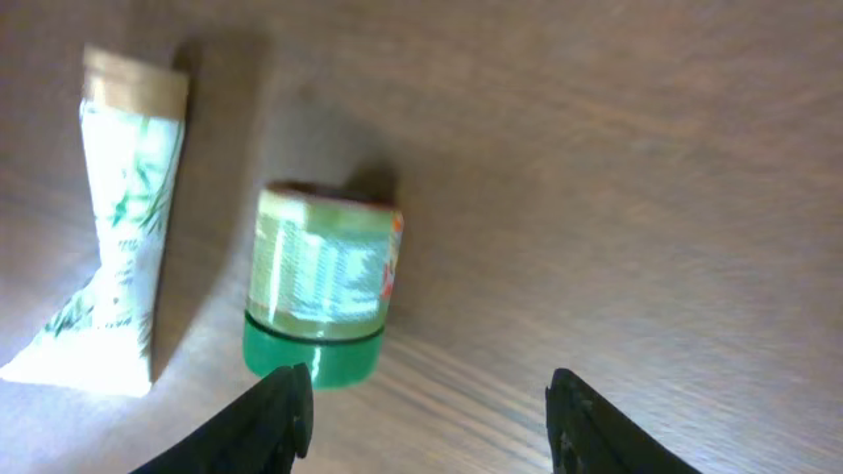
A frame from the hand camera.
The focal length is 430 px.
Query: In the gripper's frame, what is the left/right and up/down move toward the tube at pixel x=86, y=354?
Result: left: 19.6 cm, then down: 9.6 cm
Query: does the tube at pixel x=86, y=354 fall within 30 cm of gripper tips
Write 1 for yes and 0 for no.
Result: 1
